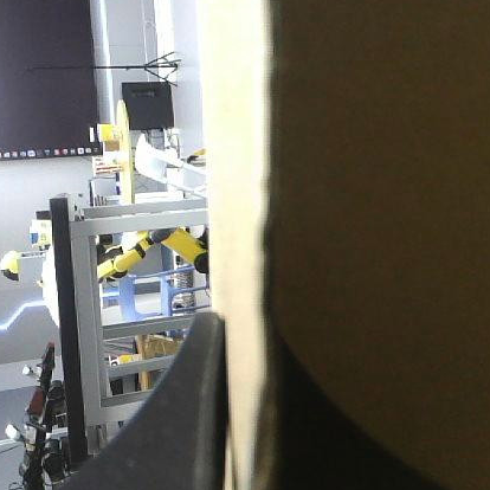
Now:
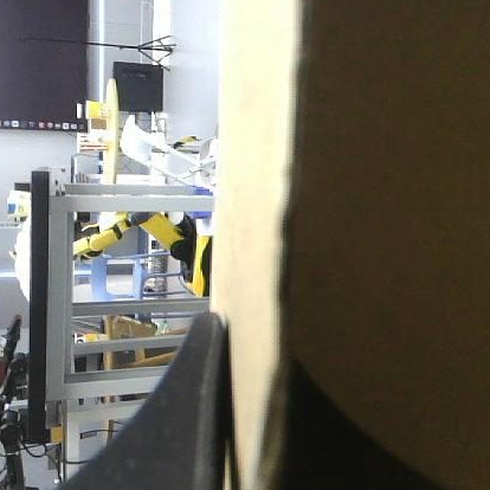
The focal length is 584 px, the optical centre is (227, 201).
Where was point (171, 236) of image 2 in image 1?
[193, 250]
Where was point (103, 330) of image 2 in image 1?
[136, 351]
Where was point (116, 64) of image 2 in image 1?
[124, 85]
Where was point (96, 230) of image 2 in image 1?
[119, 251]
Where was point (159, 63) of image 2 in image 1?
[166, 79]
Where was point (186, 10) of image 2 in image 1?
[187, 24]
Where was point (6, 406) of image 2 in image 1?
[47, 435]
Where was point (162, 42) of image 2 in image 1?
[167, 58]
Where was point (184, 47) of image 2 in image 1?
[188, 62]
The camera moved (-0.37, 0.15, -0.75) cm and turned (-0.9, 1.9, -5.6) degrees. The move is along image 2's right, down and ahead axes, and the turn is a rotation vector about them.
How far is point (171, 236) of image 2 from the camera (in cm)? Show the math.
Match in image 1: (193, 250)
Lens distortion: small
Corrected for the turn = (193, 250) rotated by (0.9, -1.9, 5.6) degrees = (169, 236)
Shift in x = 169 - 171 = -2 px, too small to triangulate
Depth by eye ≈ 368.2 cm
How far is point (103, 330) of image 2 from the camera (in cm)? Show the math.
Match in image 1: (136, 351)
Lens distortion: small
Corrected for the turn = (136, 351) rotated by (0.9, -1.9, 5.6) degrees = (103, 332)
Shift in y = 332 - 330 = 2 px, too small to triangulate
Depth by eye ≈ 367.2 cm
